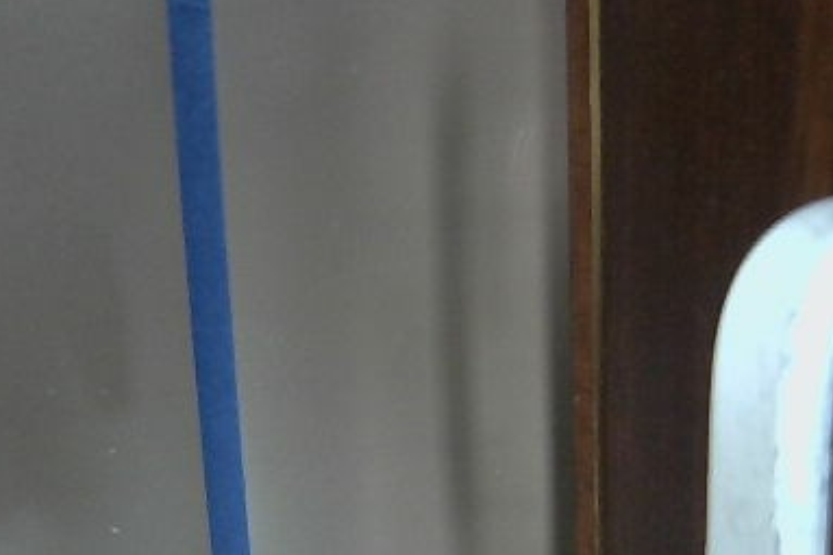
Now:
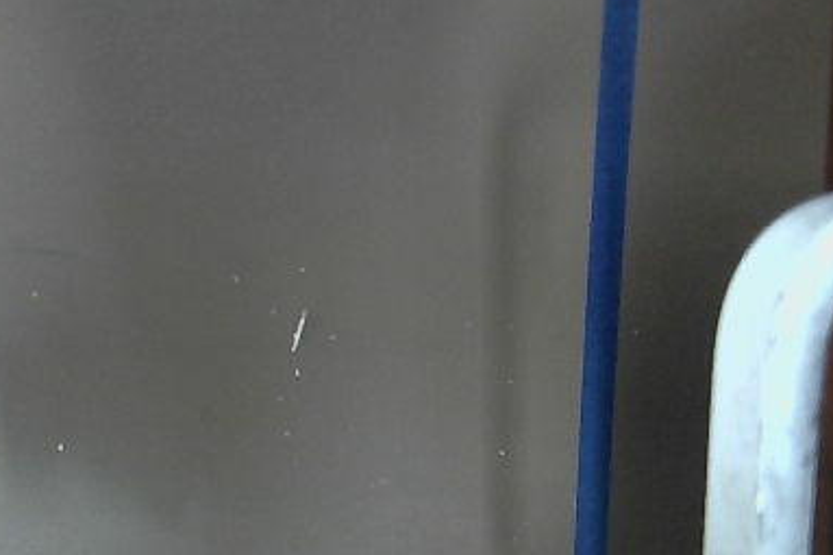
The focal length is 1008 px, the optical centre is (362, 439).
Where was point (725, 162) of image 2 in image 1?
[337, 191]
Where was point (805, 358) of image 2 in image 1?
moved
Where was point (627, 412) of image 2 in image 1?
[259, 471]
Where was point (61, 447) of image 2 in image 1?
out of view
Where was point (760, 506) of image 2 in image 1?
moved
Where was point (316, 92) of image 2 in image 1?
out of view
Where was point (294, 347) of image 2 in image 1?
out of view
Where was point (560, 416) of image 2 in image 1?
[179, 483]
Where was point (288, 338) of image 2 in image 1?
out of view
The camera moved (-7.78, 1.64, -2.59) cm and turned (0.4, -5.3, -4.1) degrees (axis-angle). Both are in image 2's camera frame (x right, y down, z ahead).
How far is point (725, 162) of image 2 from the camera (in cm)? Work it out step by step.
In image 1: (337, 191)
Lens distortion: small
Corrected for the turn = (337, 191) rotated by (-0.4, 5.3, 4.1) degrees = (448, 200)
Parallax in x = 448 − 725 = -277 px
Pixels from centre = 448 − 362 = 86 px
Depth = (focal length × move right − pixels from centre × move ahead) / parallax = (1008 × (-7.78) − 86 × (-2.59)) / (-277) = (-7842.24 − (-222.74)) / (-277) = -7619.5 / (-277) = 27.5 cm
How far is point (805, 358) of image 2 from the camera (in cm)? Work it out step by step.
In image 1: it moved, so can't triangulate
Depth by eye ≈ 12.6 cm
